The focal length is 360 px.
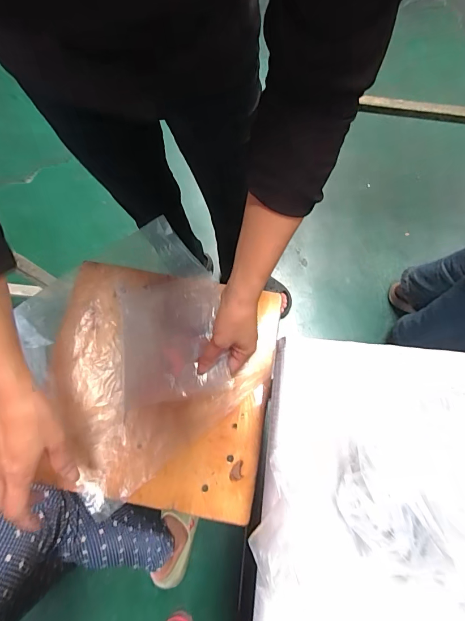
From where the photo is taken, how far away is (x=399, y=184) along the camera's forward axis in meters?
1.382

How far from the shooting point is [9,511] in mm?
346

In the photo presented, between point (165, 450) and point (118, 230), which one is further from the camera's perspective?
point (118, 230)

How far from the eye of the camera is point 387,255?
1189mm

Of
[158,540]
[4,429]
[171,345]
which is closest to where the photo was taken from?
[4,429]

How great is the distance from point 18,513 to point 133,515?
0.408m

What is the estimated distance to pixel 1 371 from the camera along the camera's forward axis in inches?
12.76

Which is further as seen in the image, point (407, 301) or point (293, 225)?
point (407, 301)

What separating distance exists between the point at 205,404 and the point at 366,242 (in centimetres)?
97.5

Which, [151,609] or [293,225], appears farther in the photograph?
[151,609]

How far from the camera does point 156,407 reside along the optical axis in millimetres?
479

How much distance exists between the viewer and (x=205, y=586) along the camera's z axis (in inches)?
37.82

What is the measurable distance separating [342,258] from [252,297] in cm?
87.9

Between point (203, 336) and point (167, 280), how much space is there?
0.121 meters

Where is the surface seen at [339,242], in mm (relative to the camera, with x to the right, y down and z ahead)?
(370, -237, 1200)

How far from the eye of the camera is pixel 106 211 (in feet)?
4.250

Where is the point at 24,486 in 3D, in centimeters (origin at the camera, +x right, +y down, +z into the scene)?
(-19.4, 16.3, 35.0)

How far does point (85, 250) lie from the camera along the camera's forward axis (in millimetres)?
1256

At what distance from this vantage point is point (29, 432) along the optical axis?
340mm

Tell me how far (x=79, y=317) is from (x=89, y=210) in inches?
35.82

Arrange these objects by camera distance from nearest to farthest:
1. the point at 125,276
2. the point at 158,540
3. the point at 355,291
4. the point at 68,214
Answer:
the point at 125,276 < the point at 158,540 < the point at 355,291 < the point at 68,214

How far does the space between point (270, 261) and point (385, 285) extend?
0.918 metres

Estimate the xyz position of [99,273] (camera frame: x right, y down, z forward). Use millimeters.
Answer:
(-191, -56, 523)
